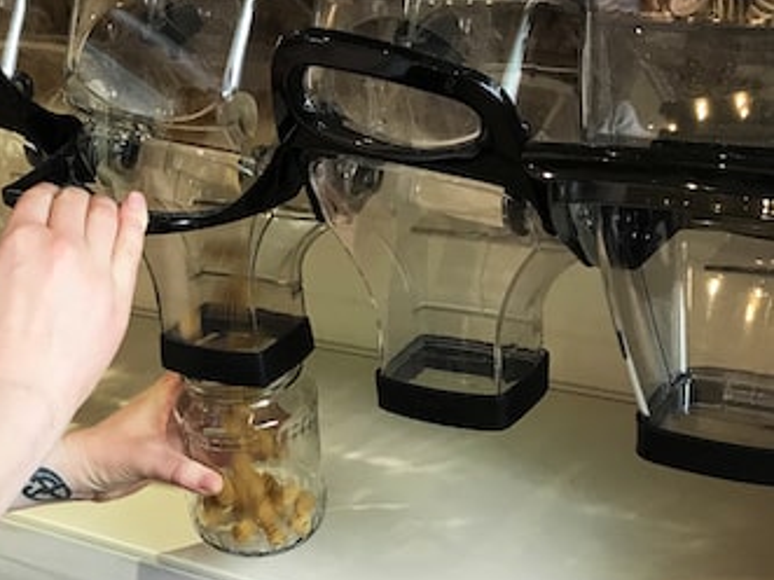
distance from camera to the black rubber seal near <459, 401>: 1.37 m
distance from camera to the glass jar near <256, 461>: 1.57 m
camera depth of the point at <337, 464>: 1.62 m
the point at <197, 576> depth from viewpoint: 1.52 m
